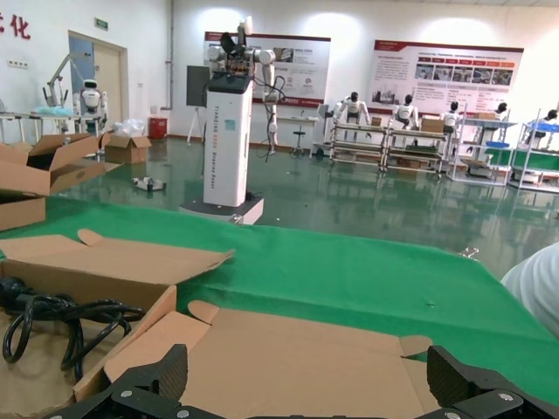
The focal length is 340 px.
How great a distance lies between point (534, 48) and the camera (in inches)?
231.98

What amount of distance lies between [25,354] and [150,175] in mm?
4538

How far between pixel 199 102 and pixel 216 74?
4589mm

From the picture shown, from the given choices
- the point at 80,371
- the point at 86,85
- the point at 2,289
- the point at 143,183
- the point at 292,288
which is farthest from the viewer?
the point at 86,85

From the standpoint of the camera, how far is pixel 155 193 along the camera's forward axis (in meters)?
3.871

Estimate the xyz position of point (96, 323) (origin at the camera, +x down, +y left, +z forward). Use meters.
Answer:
(0.138, 0.227, 0.417)

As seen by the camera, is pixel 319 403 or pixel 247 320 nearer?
pixel 319 403

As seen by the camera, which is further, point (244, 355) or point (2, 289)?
point (2, 289)

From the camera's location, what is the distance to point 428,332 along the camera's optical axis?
0.465 m

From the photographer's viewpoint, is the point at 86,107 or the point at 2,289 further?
the point at 86,107

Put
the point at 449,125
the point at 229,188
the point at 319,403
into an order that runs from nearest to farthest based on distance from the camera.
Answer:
the point at 319,403 → the point at 229,188 → the point at 449,125

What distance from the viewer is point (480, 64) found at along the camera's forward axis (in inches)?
239.56

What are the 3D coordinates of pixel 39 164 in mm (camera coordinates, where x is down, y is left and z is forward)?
(-102, 521, 731)

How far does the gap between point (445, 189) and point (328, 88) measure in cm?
296.2

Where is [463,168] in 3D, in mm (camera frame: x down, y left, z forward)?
(-786, -3282, 6133)

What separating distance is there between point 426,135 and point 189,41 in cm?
497.2

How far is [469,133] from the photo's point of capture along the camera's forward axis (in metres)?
6.080

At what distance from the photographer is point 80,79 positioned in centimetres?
562.3

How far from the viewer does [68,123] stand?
17.266 feet

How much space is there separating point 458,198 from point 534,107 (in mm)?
2961

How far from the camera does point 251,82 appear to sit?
253.6cm

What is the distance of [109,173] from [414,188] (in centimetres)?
435.0

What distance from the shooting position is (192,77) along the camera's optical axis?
674.2 cm
